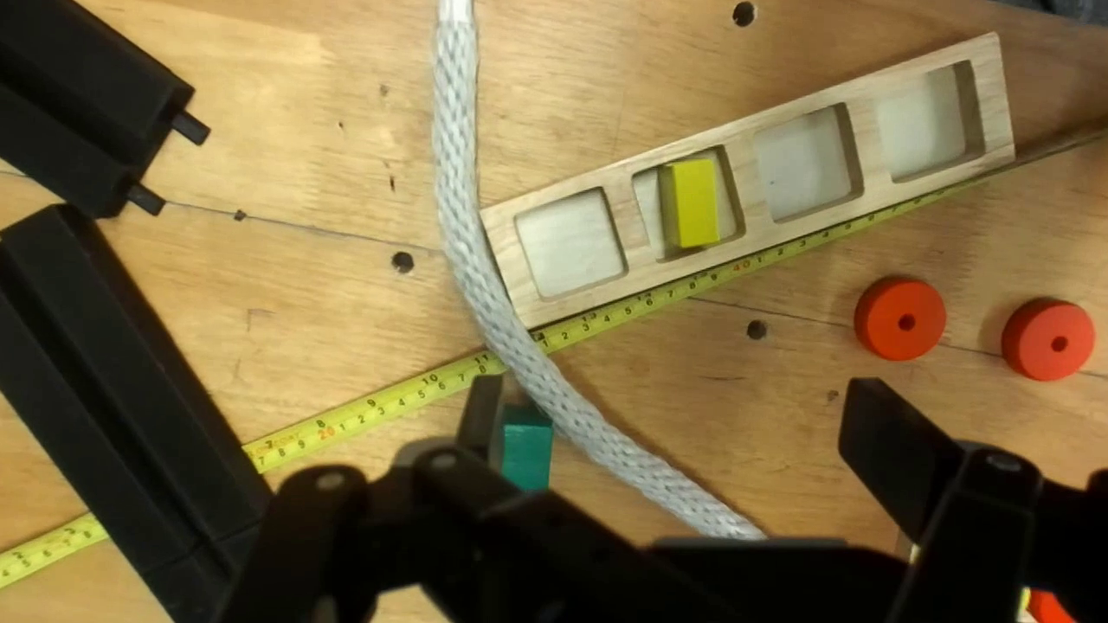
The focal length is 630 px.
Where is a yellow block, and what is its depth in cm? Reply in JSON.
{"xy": [686, 178], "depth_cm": 23.7}
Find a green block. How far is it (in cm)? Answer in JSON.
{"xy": [529, 427], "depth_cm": 26.2}
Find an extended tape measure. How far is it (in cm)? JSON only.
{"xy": [390, 403], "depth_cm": 28.2}
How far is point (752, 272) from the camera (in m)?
0.277
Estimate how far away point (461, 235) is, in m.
0.252
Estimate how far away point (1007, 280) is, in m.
0.283
